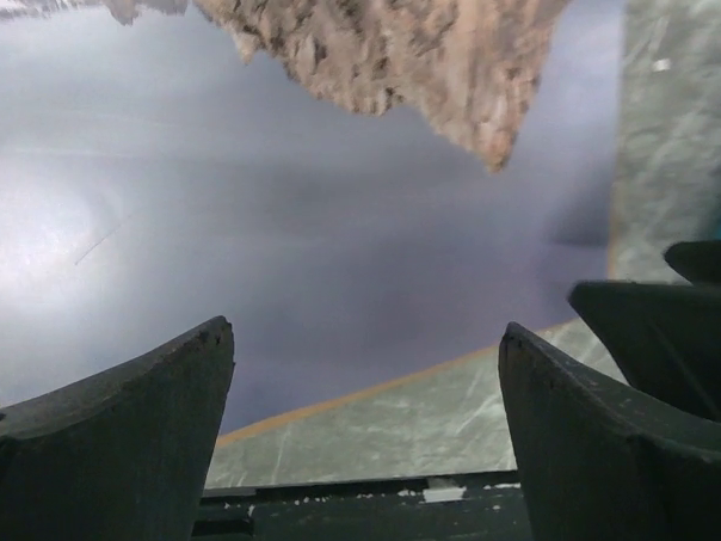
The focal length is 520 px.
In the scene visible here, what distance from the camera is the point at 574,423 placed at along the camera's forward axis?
8.7cm

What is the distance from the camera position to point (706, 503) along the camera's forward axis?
0.051 metres

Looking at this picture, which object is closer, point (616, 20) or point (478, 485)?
point (616, 20)

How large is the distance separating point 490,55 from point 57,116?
0.555 feet

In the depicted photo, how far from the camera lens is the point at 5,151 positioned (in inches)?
7.41

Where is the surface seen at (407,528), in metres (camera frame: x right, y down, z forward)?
(0.031, 0.165, 0.328)

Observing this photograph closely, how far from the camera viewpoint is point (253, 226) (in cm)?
22.2

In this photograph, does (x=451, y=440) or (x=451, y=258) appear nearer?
(x=451, y=258)

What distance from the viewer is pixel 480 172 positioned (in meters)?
0.238

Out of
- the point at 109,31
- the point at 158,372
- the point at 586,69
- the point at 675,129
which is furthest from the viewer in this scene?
the point at 675,129

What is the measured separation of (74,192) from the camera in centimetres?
20.0

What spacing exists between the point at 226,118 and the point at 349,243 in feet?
0.244

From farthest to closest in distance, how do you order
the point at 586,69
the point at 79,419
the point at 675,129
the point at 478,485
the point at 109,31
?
the point at 478,485 → the point at 675,129 → the point at 586,69 → the point at 109,31 → the point at 79,419

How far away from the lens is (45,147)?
19.1cm

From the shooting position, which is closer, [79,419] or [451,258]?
[79,419]

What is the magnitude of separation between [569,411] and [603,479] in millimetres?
15

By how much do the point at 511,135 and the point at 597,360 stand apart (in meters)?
0.164

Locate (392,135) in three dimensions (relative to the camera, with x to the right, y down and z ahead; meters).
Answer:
(0.014, -0.058, 0.221)

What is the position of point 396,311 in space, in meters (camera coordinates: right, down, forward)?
(0.019, 0.020, 0.258)

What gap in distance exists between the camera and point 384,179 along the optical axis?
0.228 m

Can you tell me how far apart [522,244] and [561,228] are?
23mm

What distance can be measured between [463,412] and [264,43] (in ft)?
0.732

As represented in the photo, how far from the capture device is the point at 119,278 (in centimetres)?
21.7
